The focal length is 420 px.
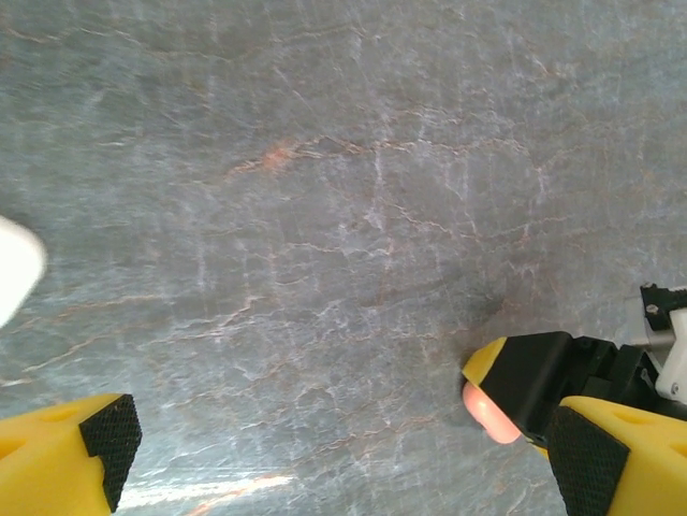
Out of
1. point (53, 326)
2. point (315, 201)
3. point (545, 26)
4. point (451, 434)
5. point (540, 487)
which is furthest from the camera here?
point (540, 487)

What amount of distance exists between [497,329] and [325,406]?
5.55 inches

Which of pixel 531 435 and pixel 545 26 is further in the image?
pixel 545 26

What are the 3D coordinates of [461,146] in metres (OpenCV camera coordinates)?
(0.080, -0.073, 0.273)

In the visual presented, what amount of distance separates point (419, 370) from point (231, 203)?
0.155m

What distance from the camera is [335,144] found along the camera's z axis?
229 mm

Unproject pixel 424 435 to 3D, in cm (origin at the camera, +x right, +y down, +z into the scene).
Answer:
(5.6, 11.4, 27.2)

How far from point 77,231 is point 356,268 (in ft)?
0.449

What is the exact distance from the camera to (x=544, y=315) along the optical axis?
0.326m

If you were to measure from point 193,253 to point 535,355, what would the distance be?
194 mm

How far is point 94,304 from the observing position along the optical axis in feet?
0.583

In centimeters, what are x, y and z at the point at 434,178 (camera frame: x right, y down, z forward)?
(6.0, -5.0, 26.4)

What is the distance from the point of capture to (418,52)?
0.252 meters

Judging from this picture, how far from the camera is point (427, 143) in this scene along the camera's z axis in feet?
0.854

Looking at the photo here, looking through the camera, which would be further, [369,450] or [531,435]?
[369,450]

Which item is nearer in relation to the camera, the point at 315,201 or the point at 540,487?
the point at 315,201

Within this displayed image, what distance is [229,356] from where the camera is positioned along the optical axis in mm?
208

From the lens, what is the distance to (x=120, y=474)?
3.46 inches

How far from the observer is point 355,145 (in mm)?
235

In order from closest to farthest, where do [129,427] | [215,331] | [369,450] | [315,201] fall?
1. [129,427]
2. [215,331]
3. [315,201]
4. [369,450]

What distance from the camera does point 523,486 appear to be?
1.067 feet

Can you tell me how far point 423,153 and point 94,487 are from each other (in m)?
0.232

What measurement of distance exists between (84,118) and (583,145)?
34.6 cm
